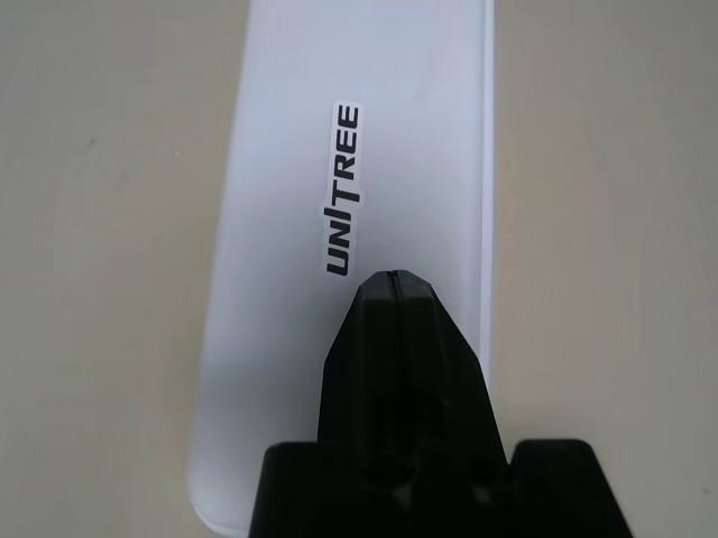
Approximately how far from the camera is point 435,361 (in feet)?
0.26

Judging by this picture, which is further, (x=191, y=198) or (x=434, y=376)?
(x=191, y=198)

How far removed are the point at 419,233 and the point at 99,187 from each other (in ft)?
0.35

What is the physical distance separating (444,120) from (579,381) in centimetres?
9.4

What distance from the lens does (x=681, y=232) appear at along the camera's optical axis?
14.1cm

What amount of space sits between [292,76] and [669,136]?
128mm

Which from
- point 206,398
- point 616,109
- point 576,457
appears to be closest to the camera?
point 576,457

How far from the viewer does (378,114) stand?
0.14m

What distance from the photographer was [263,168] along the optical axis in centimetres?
13.8

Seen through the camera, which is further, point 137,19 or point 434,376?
point 137,19

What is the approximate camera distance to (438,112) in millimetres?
146

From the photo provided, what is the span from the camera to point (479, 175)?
15.0 cm

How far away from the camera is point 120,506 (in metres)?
0.12

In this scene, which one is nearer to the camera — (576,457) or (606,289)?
(576,457)

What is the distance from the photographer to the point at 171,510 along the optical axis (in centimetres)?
12.7

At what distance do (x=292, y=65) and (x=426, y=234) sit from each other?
7.4 cm

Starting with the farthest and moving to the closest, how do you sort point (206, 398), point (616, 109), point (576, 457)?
point (616, 109) > point (206, 398) > point (576, 457)

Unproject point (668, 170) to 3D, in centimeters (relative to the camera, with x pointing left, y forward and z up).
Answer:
(-10.2, 14.6, 3.3)

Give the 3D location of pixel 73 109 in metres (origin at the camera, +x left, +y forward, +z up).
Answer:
(0.100, 0.154, 0.056)

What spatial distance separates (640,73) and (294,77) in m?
0.12

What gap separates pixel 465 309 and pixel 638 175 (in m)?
0.07

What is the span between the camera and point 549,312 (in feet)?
0.47

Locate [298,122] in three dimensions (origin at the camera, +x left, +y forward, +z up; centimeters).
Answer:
(2.0, 14.3, 4.8)
